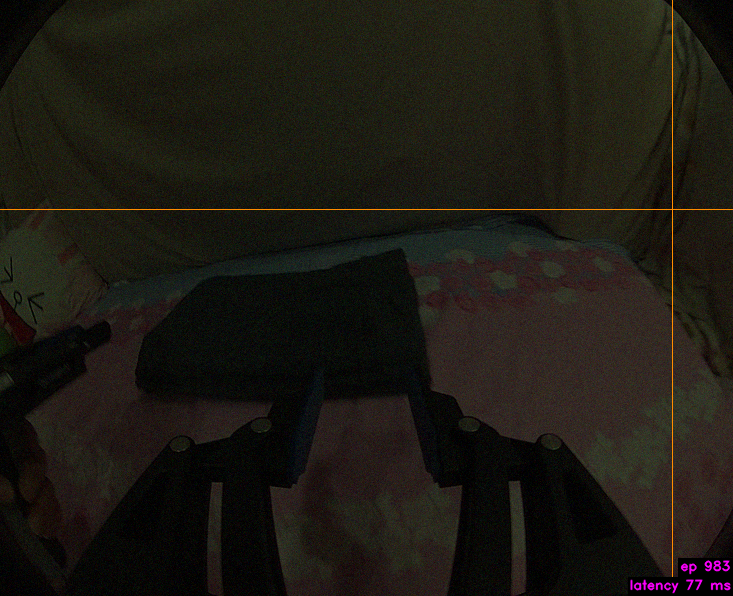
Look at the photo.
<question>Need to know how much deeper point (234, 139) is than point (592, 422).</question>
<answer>approximately 4.1 inches</answer>
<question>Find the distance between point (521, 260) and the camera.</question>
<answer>approximately 14.2 inches</answer>
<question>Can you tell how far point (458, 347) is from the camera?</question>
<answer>approximately 10.5 inches</answer>
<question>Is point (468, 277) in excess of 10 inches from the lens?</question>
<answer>yes</answer>
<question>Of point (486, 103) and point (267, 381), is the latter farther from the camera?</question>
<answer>no</answer>
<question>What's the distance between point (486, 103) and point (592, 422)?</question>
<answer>approximately 14.4 inches</answer>
